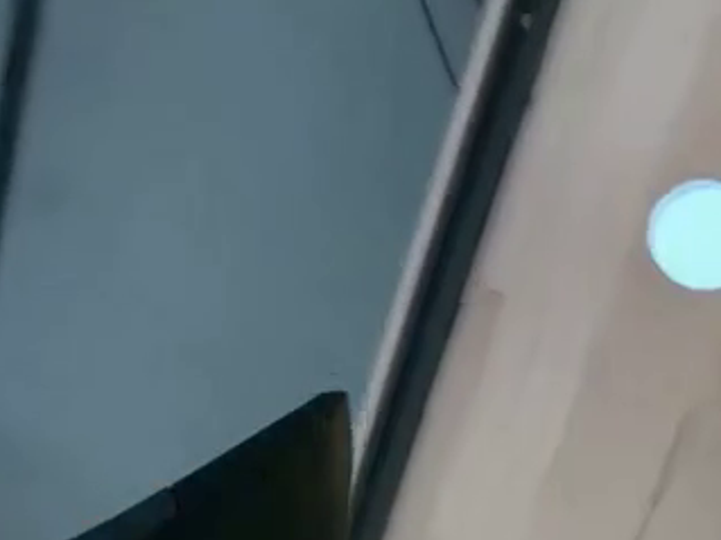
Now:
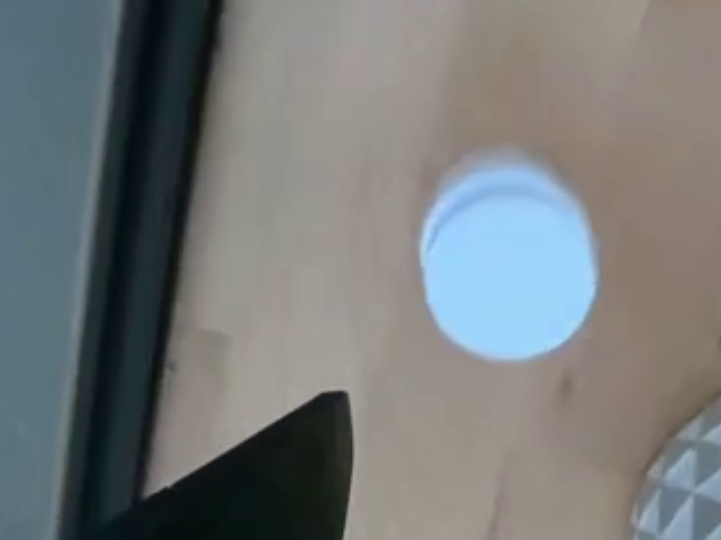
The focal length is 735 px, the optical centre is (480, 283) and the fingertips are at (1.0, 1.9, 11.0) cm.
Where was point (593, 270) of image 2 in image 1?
out of view
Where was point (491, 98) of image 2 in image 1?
[701, 144]
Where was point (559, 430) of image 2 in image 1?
out of view
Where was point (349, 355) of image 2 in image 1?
[584, 316]
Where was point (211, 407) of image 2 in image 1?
[484, 345]
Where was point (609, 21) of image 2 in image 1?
out of view
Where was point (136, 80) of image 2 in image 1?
[482, 120]
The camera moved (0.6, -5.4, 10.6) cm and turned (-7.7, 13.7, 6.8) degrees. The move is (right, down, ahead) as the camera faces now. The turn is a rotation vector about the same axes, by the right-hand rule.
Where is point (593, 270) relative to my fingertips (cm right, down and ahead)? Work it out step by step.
Same point in image 1: out of view, so can't triangulate
Depth ≈ 14.7 cm
Right of the camera = (x − centre x) × depth ÷ focal length = (593 − 480) × 14.7 ÷ 735 = 2.3 cm
Down from the camera = (y − centre y) × depth ÷ focal length = (270 − 283) × 14.7 ÷ 735 = -0.3 cm
From the fingertips = (right, down, depth) − fingertips = (2.3, -0.3, 14.7) − (1.0, 1.9, 11.0) = (1.3, -2.2, 3.7) cm
Would closing now pinch that exact spot? no
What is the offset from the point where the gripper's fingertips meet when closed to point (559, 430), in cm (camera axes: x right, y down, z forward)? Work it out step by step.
Same point in image 1: out of view, so can't triangulate
Depth ≈ 23.6 cm
Right of the camera = (x − centre x) × depth ÷ focal length = (559 − 480) × 23.6 ÷ 735 = 2.5 cm
Down from the camera = (y − centre y) × depth ÷ focal length = (430 − 283) × 23.6 ÷ 735 = 4.7 cm
From the fingertips = (right, down, depth) − fingertips = (2.5, 4.7, 23.6) − (1.0, 1.9, 11.0) = (1.5, 2.8, 12.6) cm
Would closing now pinch that exact spot? no
